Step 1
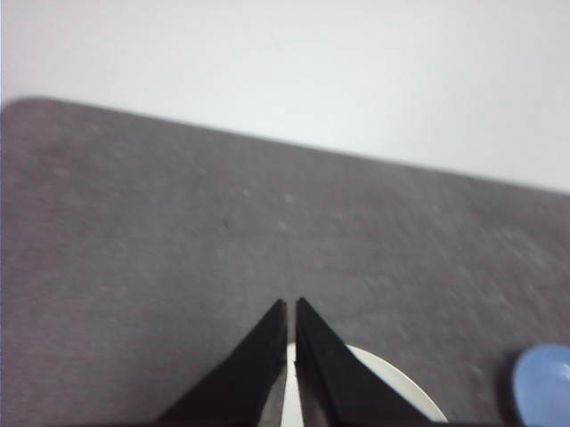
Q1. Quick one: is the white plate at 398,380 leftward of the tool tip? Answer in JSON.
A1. {"answer": false}

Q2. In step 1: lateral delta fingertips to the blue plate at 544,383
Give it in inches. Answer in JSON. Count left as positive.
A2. {"left_in": -10.5}

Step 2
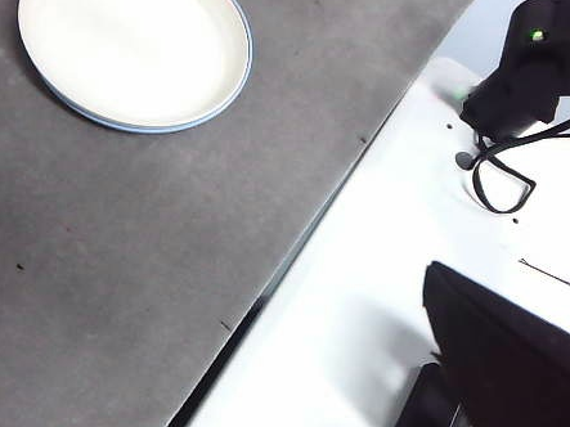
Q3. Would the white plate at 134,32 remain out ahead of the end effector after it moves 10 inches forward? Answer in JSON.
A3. {"answer": true}

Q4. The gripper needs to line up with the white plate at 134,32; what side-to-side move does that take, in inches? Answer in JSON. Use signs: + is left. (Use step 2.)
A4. {"left_in": 2.8}

